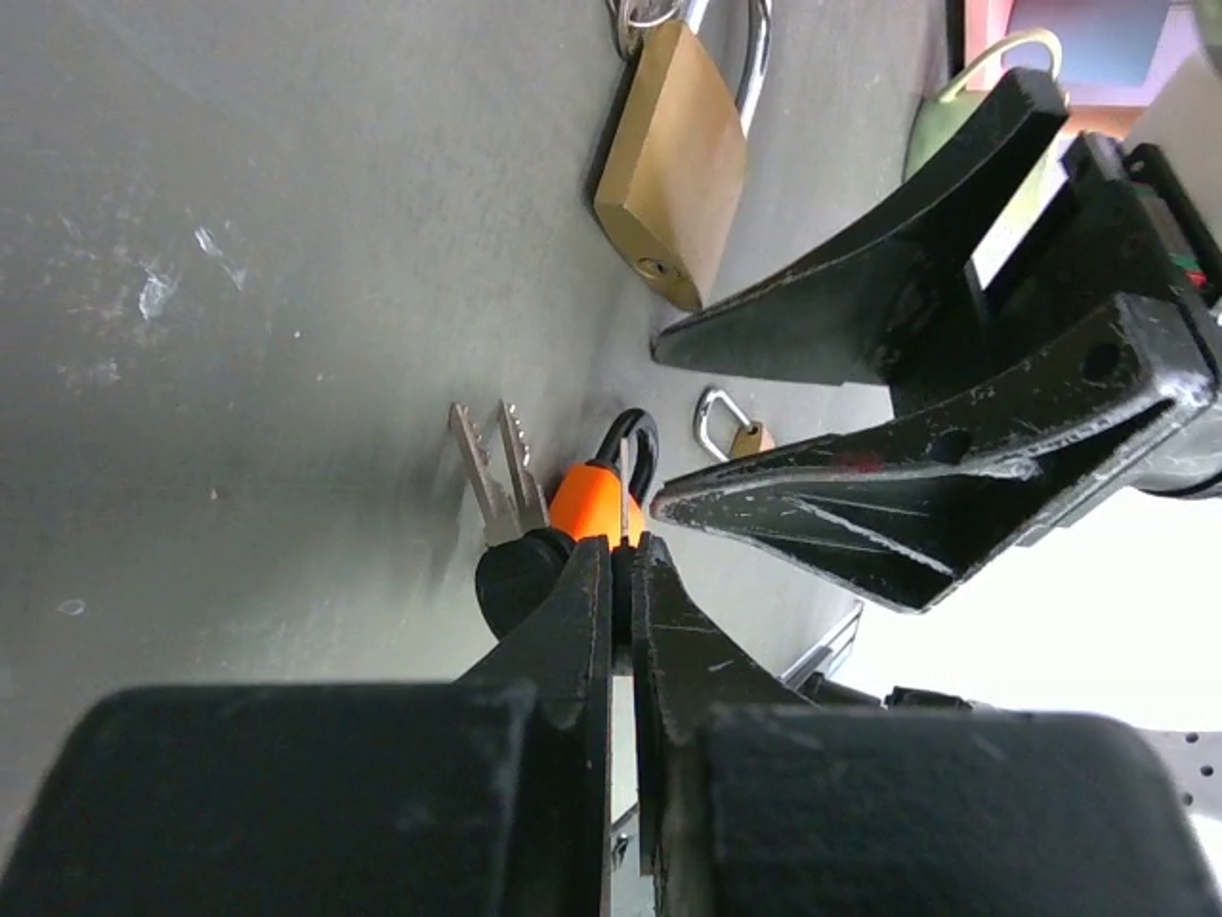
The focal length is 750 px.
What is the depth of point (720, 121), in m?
0.20
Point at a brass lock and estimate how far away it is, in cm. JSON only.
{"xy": [673, 182], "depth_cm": 18.9}
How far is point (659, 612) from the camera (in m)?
0.10
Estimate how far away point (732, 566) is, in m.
0.38
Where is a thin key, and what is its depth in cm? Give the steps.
Pixel: (499, 514)
Edge pixels: (464, 406), (505, 541)
Apparent span = sqrt((505 - 464)^2 + (541 - 406)^2) = 141 px
True span: about 3.1 cm
Depth = focal length * true span / apparent span = 750 * 3.1 / 141 = 16.5 cm
